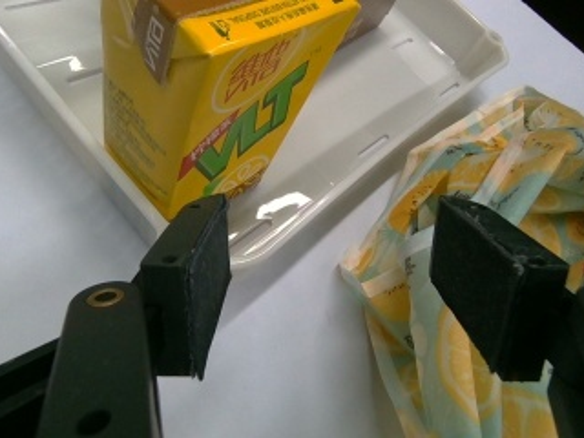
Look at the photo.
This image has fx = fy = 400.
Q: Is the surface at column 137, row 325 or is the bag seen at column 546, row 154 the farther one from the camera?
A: bag seen at column 546, row 154
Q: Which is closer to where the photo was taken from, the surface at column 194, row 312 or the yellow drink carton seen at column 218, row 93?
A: surface at column 194, row 312
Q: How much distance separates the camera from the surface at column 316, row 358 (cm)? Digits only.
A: 18
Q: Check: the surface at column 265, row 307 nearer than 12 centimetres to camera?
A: no
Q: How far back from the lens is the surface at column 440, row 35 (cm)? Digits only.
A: 34
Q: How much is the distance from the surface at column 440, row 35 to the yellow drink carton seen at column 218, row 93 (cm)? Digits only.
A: 30
